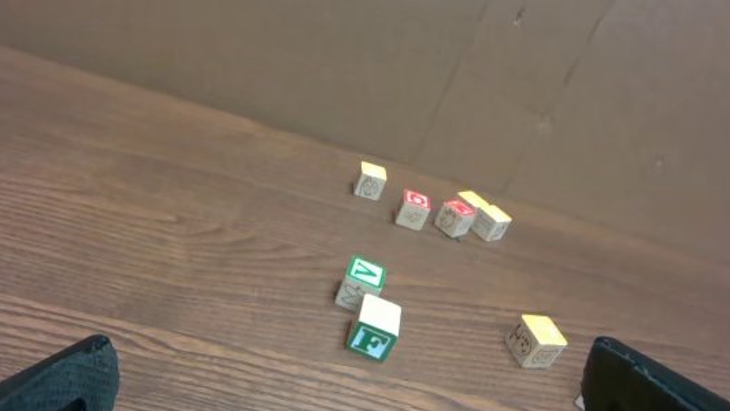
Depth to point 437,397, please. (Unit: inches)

About 12.3 inches from the camera.

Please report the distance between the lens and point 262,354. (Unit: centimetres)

29.0 centimetres.

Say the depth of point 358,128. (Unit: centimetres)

60.9 centimetres.

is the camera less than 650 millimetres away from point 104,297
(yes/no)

Yes.

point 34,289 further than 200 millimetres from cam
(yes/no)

Yes.

